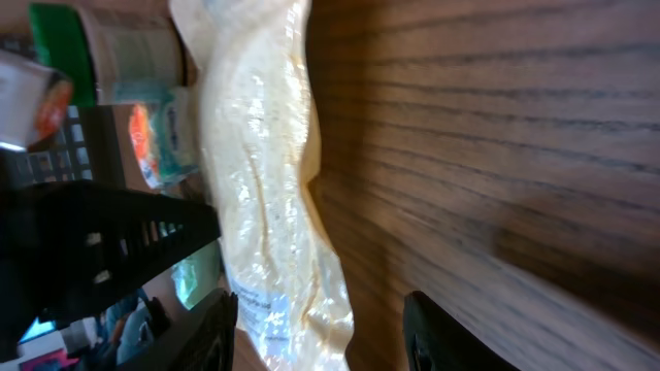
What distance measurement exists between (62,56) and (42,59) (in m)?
0.012

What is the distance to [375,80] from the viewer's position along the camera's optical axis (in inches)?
4.82

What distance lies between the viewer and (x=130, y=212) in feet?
0.593

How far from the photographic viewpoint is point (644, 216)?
0.074 meters

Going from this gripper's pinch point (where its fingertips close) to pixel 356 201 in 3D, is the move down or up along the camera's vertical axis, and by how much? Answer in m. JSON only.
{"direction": "up", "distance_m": 0.027}

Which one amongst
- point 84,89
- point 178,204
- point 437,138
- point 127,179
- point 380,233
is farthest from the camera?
point 127,179

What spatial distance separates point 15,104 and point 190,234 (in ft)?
0.338

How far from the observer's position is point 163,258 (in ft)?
0.633

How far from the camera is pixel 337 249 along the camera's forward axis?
16.1cm

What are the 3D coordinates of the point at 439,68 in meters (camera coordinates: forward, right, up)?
(0.103, 0.035, 0.036)

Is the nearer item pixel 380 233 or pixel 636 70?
pixel 636 70

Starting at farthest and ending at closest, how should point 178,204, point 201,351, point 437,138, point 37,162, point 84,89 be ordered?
1. point 37,162
2. point 84,89
3. point 178,204
4. point 437,138
5. point 201,351

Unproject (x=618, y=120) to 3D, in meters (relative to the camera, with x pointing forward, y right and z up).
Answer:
(0.074, 0.065, 0.014)

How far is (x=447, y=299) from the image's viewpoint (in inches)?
4.65

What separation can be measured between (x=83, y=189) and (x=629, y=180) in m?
0.217

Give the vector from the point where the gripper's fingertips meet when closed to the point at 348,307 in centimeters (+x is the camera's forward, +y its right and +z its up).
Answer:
(3.3, 0.8, -1.2)

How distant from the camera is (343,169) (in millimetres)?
145

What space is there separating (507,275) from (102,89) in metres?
0.261

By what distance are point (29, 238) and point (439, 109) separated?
0.604 feet

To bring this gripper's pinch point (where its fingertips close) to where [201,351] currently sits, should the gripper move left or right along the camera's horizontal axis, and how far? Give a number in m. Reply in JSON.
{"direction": "left", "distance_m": 0.026}

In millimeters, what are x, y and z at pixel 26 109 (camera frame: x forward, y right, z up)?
(155, -141, 35)

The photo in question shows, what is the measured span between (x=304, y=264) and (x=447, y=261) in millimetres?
54

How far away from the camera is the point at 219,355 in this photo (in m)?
0.081

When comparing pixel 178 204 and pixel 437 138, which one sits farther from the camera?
pixel 178 204

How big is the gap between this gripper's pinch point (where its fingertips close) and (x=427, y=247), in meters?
0.046

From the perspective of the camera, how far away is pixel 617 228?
0.078m

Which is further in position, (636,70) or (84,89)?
(84,89)
